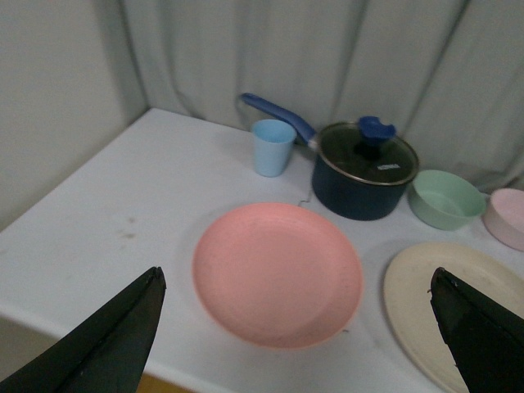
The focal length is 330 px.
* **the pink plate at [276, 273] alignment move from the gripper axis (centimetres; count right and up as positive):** [1.1, -24.2]
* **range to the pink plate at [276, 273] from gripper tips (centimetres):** 35.9
